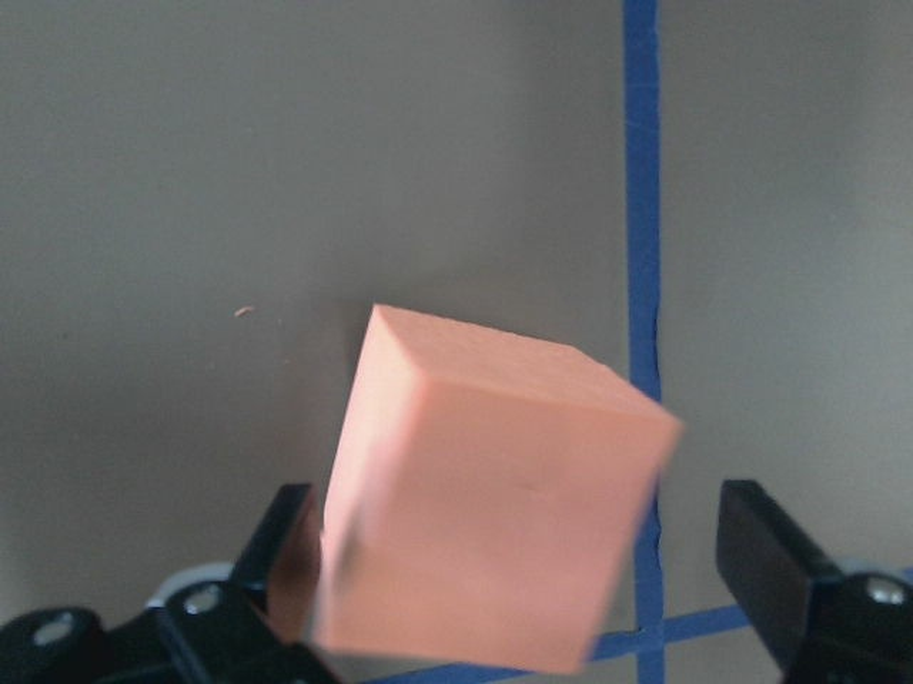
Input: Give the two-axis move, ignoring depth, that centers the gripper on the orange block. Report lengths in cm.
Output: Jog 0.5 centimeters left and 2.1 centimeters up.
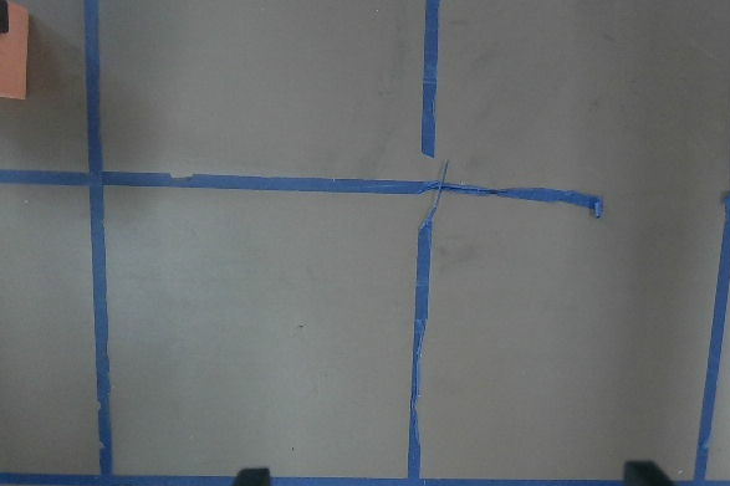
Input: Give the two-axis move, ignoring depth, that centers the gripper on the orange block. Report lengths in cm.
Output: Jog 27.2 centimeters left and 15.8 centimeters up.
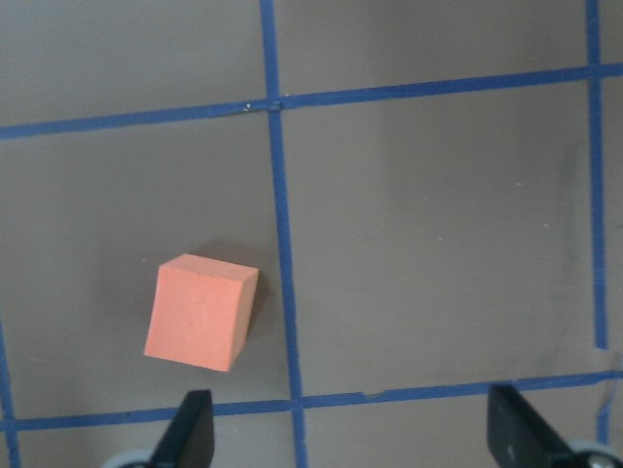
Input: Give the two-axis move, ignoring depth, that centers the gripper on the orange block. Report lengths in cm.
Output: Jog 8.5 centimeters left and 0.4 centimeters up.
